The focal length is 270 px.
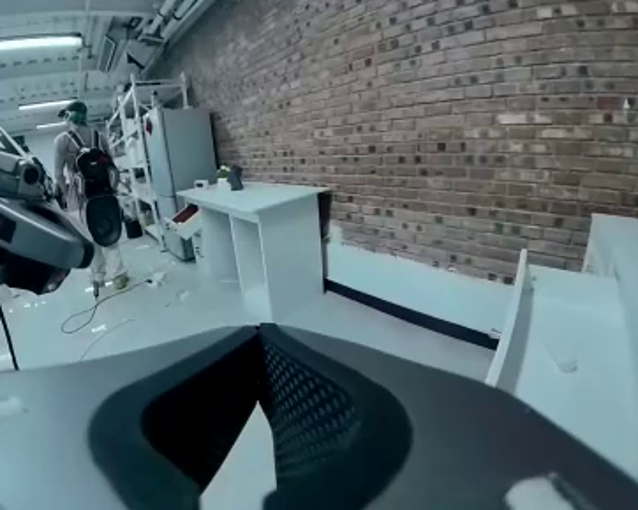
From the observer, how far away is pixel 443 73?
1.033 m

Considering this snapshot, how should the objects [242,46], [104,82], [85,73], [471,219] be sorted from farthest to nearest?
[104,82] → [85,73] → [242,46] → [471,219]

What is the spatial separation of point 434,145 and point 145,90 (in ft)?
9.177

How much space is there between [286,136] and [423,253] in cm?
122.6

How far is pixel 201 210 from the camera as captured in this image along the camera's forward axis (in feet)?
6.314

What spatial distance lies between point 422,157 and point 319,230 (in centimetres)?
87.4

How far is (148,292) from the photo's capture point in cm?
194.7

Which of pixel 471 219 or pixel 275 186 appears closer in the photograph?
pixel 471 219

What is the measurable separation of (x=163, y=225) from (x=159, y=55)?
249.0cm

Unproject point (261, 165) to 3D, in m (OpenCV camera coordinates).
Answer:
(-0.472, -0.755, 2.109)

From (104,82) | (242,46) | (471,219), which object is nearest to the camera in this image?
(471,219)

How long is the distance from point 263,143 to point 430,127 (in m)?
1.326

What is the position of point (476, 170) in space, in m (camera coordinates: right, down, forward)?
(0.743, -0.358, 1.142)

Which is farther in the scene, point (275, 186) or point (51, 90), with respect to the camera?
point (51, 90)

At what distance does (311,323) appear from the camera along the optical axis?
5.441 feet

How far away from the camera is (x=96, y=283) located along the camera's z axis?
1906 mm

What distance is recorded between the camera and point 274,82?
5.483 ft

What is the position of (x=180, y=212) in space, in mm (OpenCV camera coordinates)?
(-1191, -340, 2071)

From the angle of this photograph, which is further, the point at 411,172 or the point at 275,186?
the point at 275,186

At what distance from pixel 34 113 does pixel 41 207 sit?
6.970m

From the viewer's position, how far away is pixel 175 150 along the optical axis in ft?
6.917

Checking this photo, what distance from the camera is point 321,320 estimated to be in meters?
1.696

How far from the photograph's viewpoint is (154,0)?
1671mm
